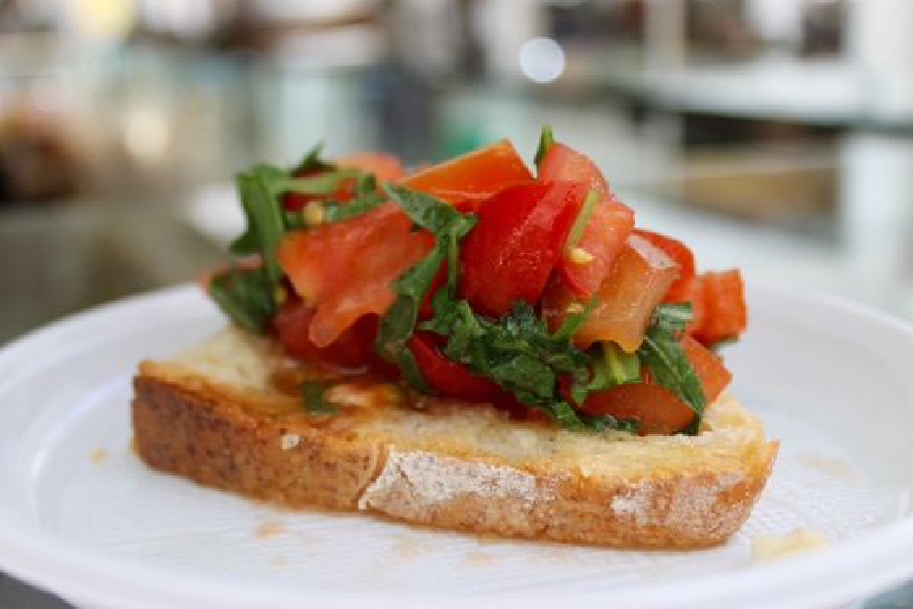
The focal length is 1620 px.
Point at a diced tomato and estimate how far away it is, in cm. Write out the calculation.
Location: (659, 397)
Opposite edges: (590, 413), (729, 371)
Span in pixels = sqrt((729 - 590)^2 + (413 - 371)^2) = 145 px
Real span ≈ 2.5 cm
Distance from the camera = focal length * real span / span in pixels = 1620 * 2.5 / 145 = 27.9 cm
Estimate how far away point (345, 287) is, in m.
0.293
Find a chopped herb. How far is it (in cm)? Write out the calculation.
Location: (518, 358)
Opposite edges: (434, 305), (632, 428)
Span in pixels = sqrt((632 - 434)^2 + (428 - 305)^2) = 233 px
Real span ≈ 4.0 cm
Distance from the camera = focal length * real span / span in pixels = 1620 * 4.0 / 233 = 27.8 cm
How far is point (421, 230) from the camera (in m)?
0.286
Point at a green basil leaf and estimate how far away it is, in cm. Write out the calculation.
Location: (420, 271)
Opposite edges: (402, 374), (439, 200)
Span in pixels = sqrt((439 - 402)^2 + (374 - 200)^2) = 178 px
Real span ≈ 3.1 cm
Distance from the camera = focal length * real span / span in pixels = 1620 * 3.1 / 178 = 28.2 cm
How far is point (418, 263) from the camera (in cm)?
27.9
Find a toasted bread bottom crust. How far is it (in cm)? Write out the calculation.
Location: (439, 473)
Opposite edges: (138, 430), (745, 512)
Span in pixels = sqrt((745 - 138)^2 + (512 - 430)^2) = 613 px
Real span ≈ 10.6 cm
Distance from the camera = focal length * real span / span in pixels = 1620 * 10.6 / 613 = 28.0 cm
